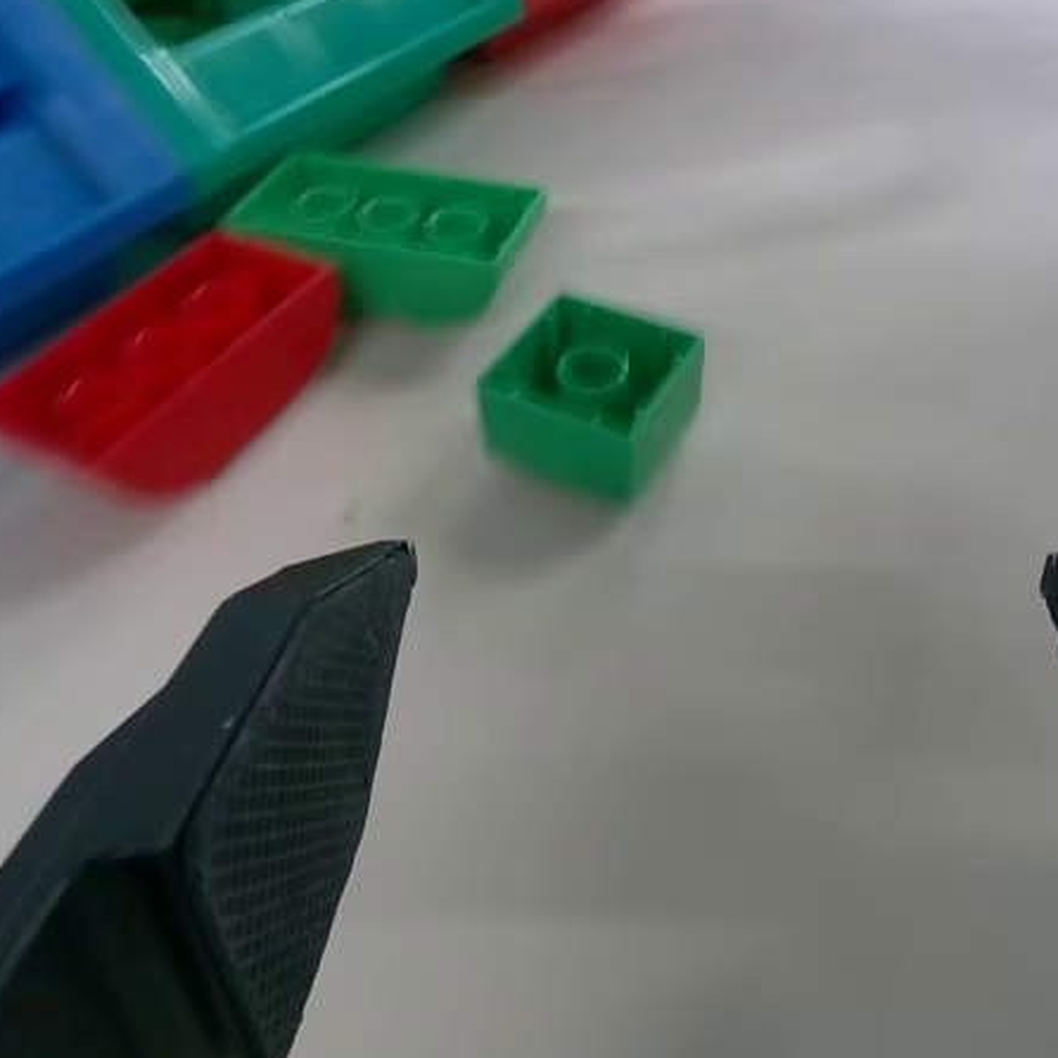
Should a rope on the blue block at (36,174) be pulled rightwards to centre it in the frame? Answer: yes
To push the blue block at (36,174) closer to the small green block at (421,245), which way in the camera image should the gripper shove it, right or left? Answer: right
